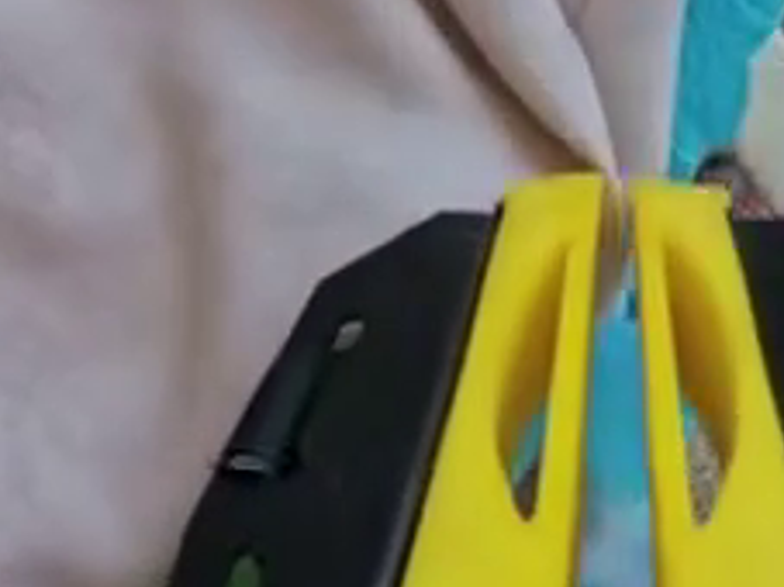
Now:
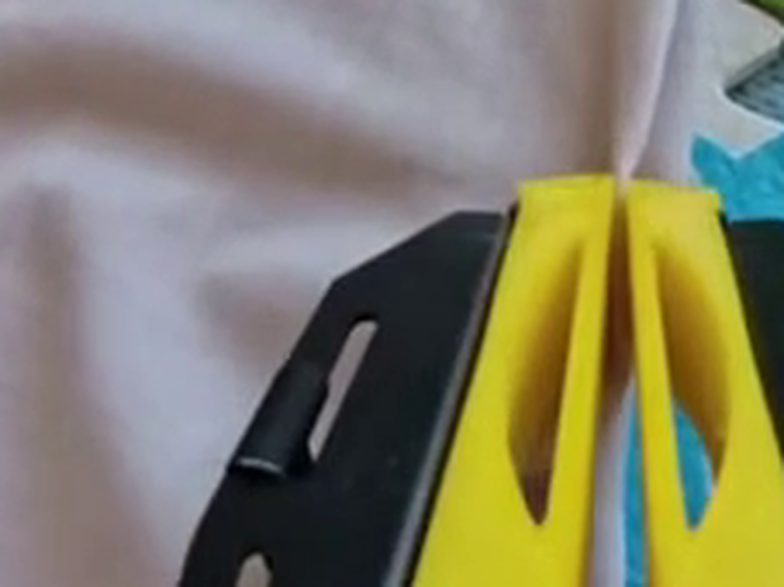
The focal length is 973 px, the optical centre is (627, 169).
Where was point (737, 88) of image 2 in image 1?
out of view
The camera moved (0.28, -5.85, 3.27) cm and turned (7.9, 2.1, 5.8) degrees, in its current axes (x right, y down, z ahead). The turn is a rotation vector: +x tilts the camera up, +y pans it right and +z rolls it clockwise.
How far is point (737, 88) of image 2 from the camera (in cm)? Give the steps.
Same point in image 1: out of view, so can't triangulate
Depth ≈ 24.3 cm
